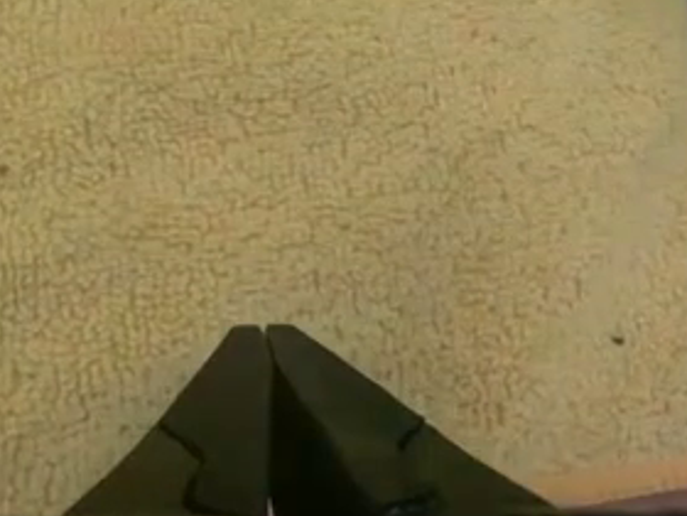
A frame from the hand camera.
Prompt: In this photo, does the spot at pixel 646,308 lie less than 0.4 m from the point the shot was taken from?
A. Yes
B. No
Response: A.

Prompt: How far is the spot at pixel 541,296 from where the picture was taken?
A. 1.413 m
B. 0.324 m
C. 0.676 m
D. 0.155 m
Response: D.

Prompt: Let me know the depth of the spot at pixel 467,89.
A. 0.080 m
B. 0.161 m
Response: B.

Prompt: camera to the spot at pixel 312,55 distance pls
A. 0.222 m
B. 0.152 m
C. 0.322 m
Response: B.

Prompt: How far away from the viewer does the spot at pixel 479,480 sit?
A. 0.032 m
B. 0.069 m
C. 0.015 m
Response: B.

